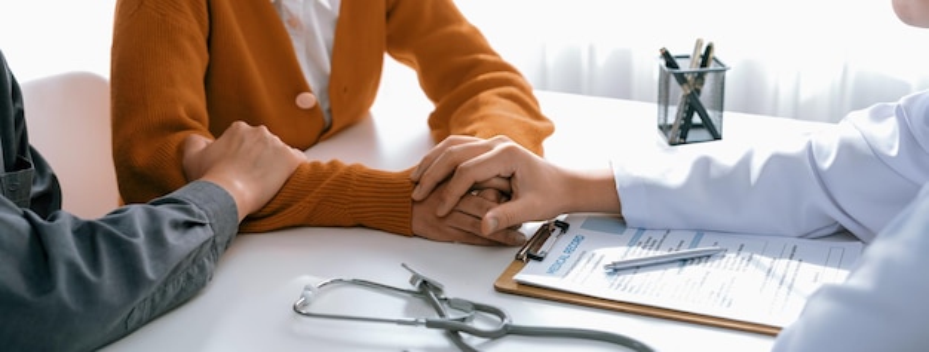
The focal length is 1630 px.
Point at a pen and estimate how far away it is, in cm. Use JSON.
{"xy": [664, 257], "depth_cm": 138.5}
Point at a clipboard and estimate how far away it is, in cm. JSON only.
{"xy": [601, 303], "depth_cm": 132.7}
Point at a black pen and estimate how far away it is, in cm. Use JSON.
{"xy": [698, 88], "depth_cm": 166.7}
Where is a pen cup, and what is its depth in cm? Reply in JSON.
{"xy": [690, 101], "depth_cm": 166.2}
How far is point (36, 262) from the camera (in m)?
1.258
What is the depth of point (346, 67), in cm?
178.8
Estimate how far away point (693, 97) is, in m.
1.660
